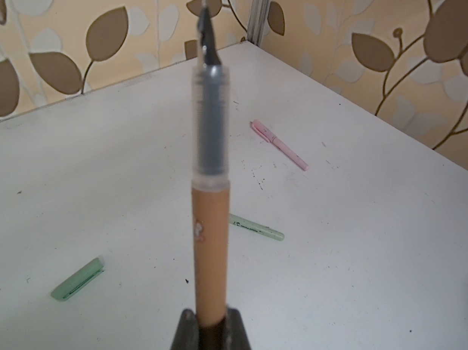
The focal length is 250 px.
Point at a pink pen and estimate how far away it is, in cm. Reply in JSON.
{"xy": [280, 144], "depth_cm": 45.8}
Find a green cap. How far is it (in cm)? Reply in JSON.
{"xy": [78, 279], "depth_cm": 29.2}
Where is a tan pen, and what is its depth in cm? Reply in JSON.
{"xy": [209, 248], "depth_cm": 7.6}
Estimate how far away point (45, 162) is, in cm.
41.0
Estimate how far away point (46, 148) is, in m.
0.428
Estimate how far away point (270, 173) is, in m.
0.424
